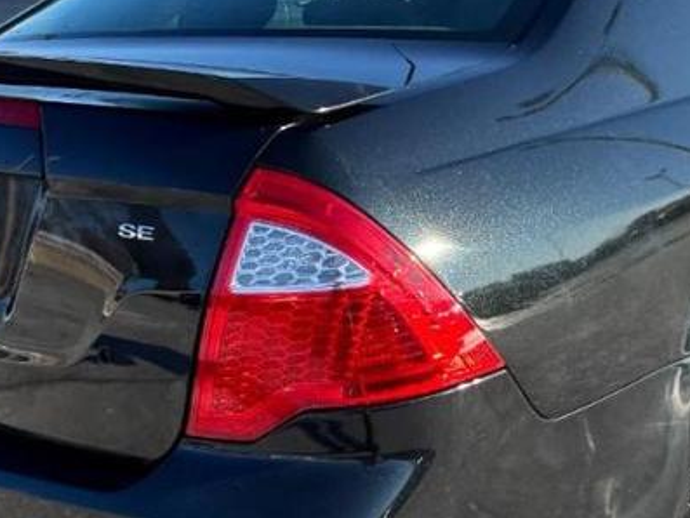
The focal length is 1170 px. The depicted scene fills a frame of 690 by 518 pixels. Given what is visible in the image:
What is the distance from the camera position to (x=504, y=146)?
1751 millimetres

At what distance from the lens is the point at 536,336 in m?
1.68

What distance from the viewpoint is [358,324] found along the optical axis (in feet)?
5.03

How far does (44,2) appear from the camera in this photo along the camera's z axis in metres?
3.10

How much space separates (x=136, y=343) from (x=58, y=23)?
1400 millimetres

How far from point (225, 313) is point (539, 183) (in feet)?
1.72

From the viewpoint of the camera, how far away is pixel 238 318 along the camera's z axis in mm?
1566

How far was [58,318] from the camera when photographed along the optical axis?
1712mm

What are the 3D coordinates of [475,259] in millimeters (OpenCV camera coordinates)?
(181, 2, 1623)

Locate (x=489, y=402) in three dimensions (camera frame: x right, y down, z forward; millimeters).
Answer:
(201, 200, 1615)

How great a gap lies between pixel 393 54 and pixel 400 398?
2.32 ft

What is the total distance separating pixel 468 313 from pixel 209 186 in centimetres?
39

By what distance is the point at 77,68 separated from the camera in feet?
5.76

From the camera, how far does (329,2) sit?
2.50 meters

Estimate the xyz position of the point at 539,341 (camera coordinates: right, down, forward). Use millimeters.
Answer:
(283, 120, 1687)

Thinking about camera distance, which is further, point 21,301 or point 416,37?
point 416,37

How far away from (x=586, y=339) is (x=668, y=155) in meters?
0.43

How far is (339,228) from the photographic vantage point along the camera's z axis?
154 centimetres

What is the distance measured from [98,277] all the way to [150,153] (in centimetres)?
19

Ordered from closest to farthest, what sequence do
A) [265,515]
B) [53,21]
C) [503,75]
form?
1. [265,515]
2. [503,75]
3. [53,21]

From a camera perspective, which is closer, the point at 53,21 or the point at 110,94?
the point at 110,94

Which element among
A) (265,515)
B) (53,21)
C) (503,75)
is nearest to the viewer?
(265,515)

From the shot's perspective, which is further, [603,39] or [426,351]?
[603,39]
